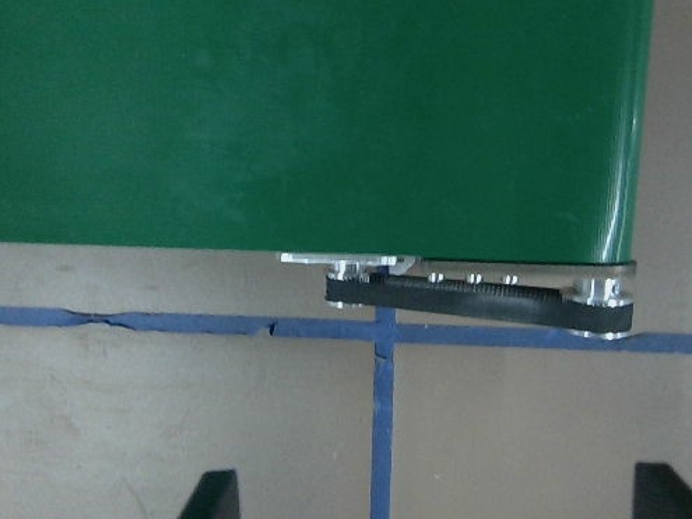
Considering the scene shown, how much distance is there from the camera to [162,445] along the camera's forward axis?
0.346 meters

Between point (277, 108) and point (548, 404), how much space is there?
0.196m

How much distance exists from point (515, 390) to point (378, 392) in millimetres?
68

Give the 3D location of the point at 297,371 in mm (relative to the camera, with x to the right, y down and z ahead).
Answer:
(-25, 57, 331)

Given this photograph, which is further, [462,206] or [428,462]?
[428,462]

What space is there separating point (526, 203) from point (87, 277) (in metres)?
0.222

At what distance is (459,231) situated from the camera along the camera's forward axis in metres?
0.238

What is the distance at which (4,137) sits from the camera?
25.1cm

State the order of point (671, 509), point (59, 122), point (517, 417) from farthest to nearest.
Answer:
1. point (517, 417)
2. point (59, 122)
3. point (671, 509)

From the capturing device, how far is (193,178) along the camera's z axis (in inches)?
9.65

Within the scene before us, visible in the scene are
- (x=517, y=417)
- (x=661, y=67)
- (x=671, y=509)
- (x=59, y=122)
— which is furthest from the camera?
(x=517, y=417)

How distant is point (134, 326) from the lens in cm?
33.5

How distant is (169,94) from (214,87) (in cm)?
1.7

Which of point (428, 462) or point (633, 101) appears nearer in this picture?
point (633, 101)

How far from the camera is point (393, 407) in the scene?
1.075 feet

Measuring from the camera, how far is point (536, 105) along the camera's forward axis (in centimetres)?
23.0

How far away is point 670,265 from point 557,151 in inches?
4.40

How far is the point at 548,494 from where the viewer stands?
32.6 centimetres

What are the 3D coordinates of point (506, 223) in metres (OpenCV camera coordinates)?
(0.060, -0.013, 0.236)

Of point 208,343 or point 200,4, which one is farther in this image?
point 208,343

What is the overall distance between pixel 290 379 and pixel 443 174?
14.7cm

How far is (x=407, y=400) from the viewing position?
326 mm

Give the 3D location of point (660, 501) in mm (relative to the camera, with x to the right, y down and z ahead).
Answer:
(64, 49, 128)
